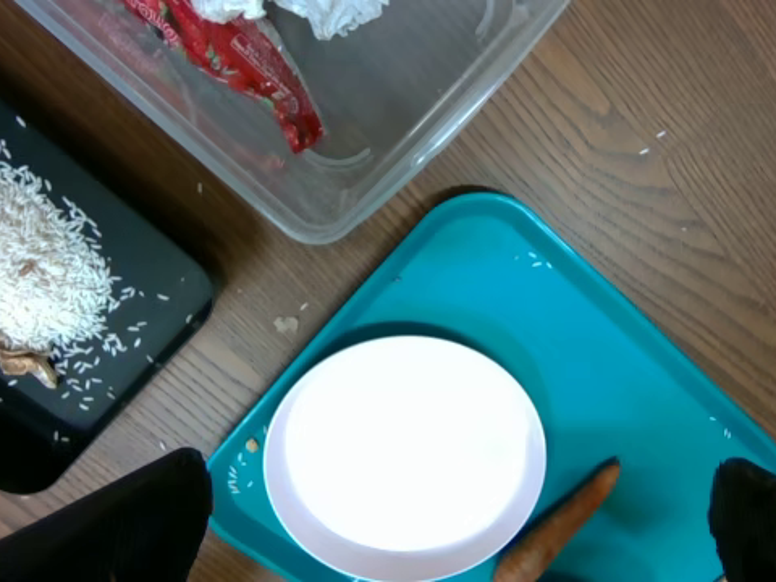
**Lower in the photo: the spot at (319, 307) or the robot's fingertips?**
the robot's fingertips

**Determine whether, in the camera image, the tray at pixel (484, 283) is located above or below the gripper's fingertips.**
above

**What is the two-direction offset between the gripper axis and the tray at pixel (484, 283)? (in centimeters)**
1.4 to the right, 7.4 down

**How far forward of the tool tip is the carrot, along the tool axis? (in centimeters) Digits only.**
19.5

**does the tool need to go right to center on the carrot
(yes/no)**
yes

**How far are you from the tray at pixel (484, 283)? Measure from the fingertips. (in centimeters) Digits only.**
25.2

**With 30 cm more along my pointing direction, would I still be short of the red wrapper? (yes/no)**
no

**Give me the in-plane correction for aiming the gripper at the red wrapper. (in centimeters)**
11.7 to the left, 6.7 up

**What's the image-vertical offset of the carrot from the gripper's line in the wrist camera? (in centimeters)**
24.2 down

